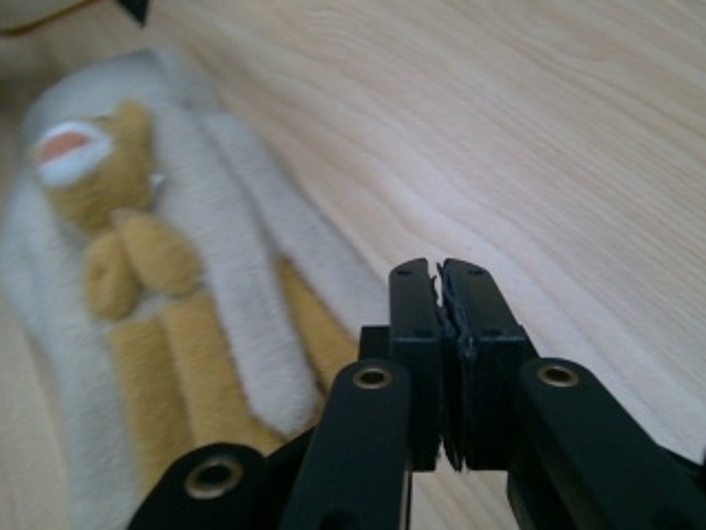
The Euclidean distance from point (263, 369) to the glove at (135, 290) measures forty-eight millimetres.
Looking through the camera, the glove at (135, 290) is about one hundred fifty-five millimetres away.
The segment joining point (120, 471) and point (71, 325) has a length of forty-seven millimetres.
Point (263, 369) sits one hundred forty-six millimetres from the camera.
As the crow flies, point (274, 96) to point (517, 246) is one hundred forty-four millimetres.
